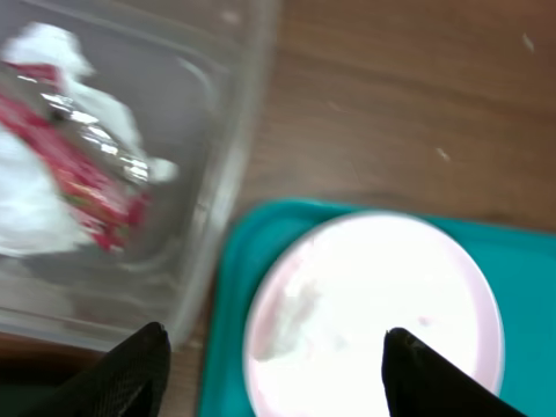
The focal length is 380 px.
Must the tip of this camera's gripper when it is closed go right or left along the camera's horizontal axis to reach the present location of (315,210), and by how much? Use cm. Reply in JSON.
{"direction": "right", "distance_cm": 2.8}

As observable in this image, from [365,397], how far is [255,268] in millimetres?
124

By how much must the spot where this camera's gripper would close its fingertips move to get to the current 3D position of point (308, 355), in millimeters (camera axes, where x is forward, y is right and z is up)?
(170, 23, -69)

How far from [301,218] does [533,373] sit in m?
0.228

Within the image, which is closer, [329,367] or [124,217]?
[124,217]

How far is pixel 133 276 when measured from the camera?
0.249 meters

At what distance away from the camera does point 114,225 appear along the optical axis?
243 millimetres

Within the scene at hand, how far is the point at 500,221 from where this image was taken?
306 millimetres

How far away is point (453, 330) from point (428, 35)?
9.21 inches

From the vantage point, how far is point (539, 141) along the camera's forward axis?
31.7 cm

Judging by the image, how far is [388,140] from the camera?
293 mm

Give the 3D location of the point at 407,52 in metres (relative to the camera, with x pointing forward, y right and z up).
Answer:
(0.300, 0.103, 0.125)

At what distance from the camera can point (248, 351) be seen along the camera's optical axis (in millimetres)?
249

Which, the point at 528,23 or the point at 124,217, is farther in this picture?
the point at 528,23

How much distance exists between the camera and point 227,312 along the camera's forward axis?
25.7 centimetres

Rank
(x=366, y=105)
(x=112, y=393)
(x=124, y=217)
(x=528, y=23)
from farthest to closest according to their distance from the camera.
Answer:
(x=528, y=23), (x=366, y=105), (x=124, y=217), (x=112, y=393)

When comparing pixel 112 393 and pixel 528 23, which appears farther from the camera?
pixel 528 23

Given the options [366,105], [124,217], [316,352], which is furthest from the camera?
[366,105]

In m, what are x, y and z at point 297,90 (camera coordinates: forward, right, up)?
(0.283, 0.014, 0.088)

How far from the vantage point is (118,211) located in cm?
24.3

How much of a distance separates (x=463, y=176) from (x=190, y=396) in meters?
0.265

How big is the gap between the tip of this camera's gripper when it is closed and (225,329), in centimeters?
17.2

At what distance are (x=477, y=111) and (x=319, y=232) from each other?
17.5 centimetres

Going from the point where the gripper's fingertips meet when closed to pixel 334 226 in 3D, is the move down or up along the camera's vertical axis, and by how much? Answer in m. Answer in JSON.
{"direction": "up", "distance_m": 0.022}

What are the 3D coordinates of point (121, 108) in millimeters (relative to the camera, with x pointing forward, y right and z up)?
(245, -103, 66)

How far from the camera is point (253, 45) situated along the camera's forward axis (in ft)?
0.913

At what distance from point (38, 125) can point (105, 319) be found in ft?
0.428
